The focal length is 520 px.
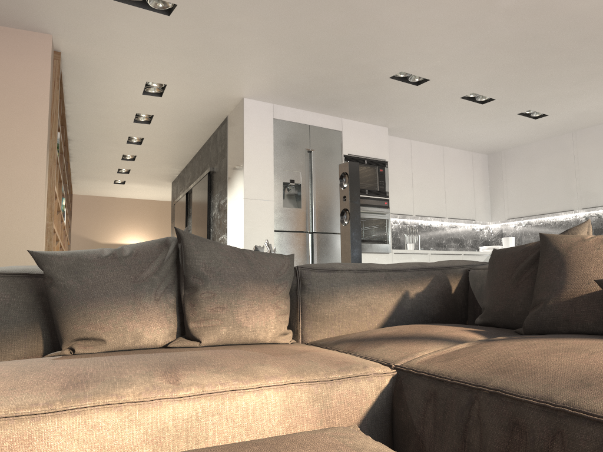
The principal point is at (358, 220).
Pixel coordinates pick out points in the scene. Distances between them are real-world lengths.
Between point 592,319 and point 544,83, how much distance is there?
13.6ft

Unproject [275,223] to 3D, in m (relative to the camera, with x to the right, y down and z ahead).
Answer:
(-0.85, 0.03, 5.30)

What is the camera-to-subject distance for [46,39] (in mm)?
3832

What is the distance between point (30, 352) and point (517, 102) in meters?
5.11

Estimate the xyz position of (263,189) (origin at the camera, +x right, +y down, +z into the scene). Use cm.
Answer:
(-96, -31, 525)

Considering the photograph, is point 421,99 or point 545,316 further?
point 421,99

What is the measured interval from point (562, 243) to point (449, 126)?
4.87 metres

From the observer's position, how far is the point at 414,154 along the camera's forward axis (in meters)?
6.95

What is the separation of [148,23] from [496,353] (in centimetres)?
354

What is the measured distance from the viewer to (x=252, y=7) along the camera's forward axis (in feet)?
11.6

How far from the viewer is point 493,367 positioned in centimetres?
115

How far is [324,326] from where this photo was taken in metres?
2.02

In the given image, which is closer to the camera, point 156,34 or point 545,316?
point 545,316

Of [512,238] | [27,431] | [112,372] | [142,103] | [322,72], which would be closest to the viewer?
[27,431]

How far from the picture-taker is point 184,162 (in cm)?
787

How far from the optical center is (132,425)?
1047 mm

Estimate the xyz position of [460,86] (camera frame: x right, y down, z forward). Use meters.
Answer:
(1.00, -1.32, 5.08)

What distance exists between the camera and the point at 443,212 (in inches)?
282

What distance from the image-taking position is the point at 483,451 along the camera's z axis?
39.7 inches

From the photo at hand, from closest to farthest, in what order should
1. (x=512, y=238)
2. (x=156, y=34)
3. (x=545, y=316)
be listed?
(x=545, y=316)
(x=156, y=34)
(x=512, y=238)

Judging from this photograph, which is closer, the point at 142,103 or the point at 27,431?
the point at 27,431

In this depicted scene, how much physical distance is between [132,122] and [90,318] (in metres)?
4.97

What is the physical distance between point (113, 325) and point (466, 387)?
102 cm
